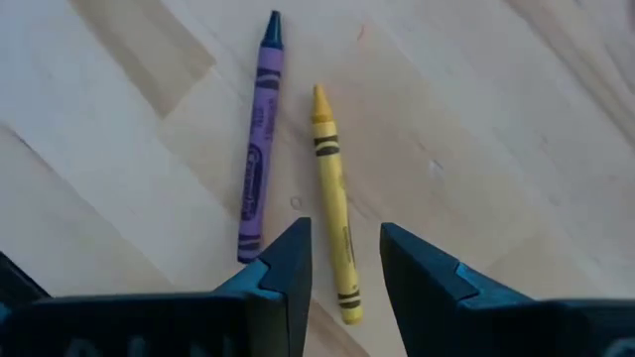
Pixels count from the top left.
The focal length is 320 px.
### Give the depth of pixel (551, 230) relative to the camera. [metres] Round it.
0.12 m

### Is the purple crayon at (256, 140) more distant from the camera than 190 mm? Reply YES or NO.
NO

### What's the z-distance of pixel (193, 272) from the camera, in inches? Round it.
5 in

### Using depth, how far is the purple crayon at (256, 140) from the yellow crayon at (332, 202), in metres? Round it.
0.04 m

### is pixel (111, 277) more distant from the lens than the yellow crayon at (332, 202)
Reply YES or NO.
YES

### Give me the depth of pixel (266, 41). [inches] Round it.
4 in

